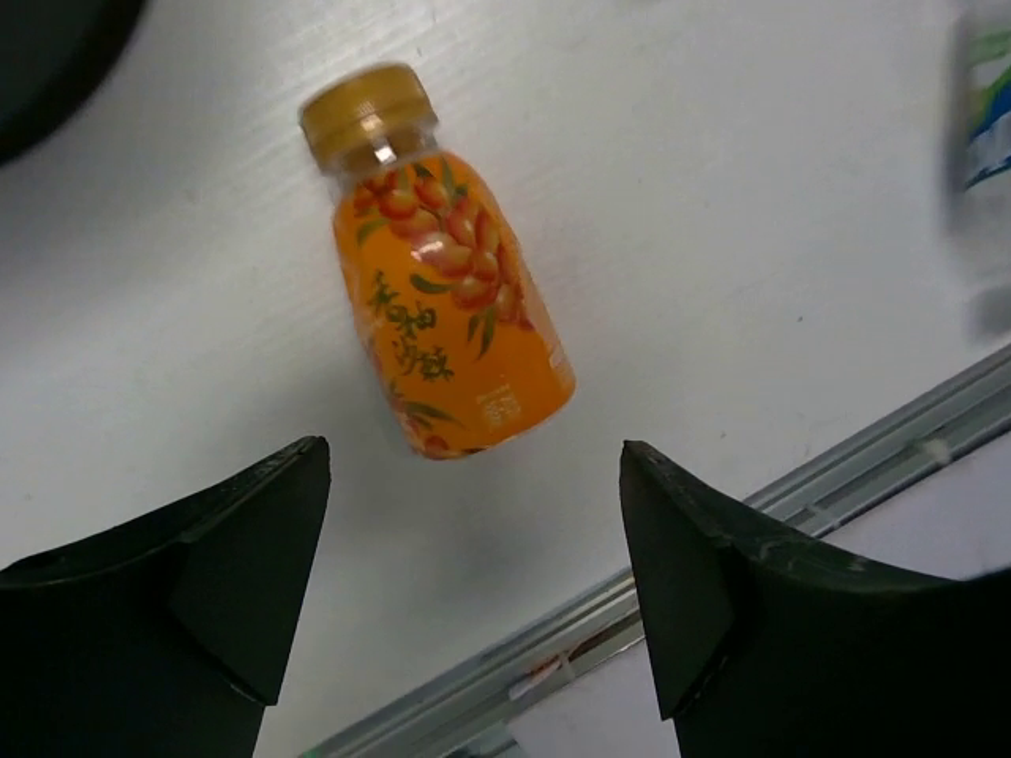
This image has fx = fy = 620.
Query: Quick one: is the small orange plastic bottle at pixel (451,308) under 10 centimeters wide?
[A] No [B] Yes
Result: [B] Yes
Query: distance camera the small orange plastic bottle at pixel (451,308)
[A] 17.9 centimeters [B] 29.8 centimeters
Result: [A] 17.9 centimeters
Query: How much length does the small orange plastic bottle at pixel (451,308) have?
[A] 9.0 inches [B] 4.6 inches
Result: [B] 4.6 inches
